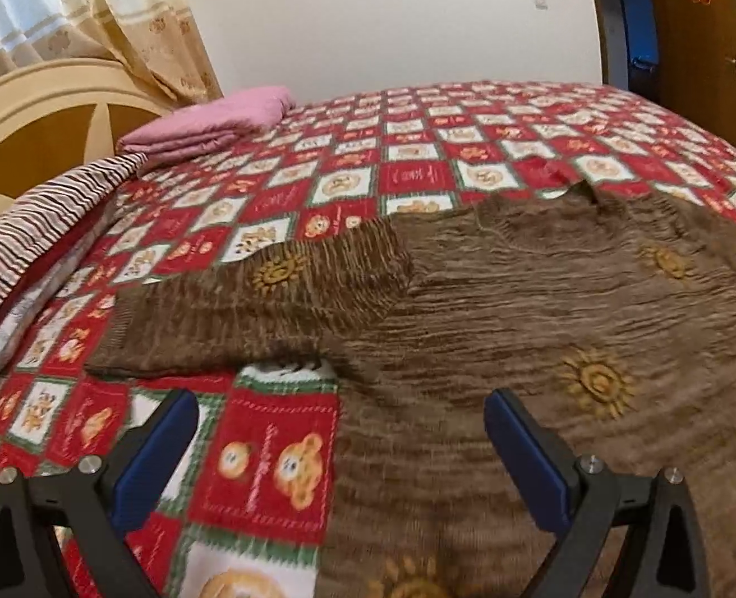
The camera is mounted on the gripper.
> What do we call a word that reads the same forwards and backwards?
It is called a palindrome.
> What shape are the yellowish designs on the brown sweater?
Suns with rays
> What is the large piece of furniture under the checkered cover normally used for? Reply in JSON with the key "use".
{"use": "sleeping"}
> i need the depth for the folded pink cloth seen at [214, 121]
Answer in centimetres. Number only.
80.3
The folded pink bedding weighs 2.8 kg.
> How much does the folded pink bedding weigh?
2.8 kg
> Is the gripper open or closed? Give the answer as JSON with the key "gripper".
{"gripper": "open"}
